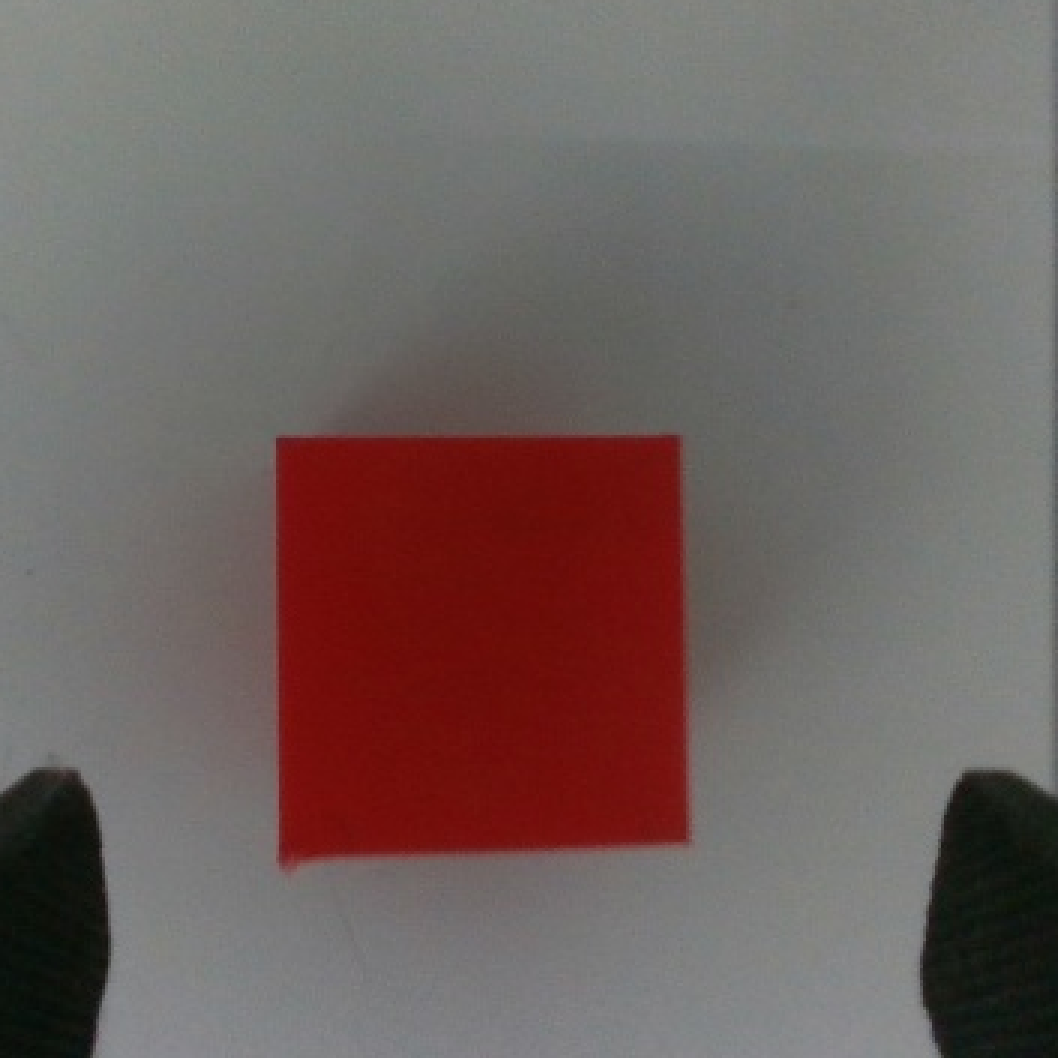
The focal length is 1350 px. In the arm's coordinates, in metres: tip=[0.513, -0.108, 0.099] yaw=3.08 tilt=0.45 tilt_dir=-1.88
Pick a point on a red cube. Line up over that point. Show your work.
Red cube: pixel (481, 645)
Spot straight below the gripper: (460, 839)
Error right in the picture ≈ 0.003 m
Error up in the picture ≈ 0.021 m
Picture right, in the arm's axes = (cos(yaw), sin(yaw)) = (cos(3.08), sin(3.08)) = (-0.998, 0.062)
Picture up, in the arm's axes = (-sin(yaw), cos(yaw)) = (-0.062, -0.998)
Move = error right · picture right + error up · picture up = 0.003 · (-0.998, 0.062) + 0.021 · (-0.062, -0.998) = (-0.004, -0.021) m
New position = tip + move = (0.513, -0.108) + (-0.004, -0.021) = (0.509, -0.129) m
Length of the move = √((-0.004)² + (-0.021)²) = 0.021 m
Lined up before the move (within 0.02 m)? 0.021 ≥ 0.02, so no
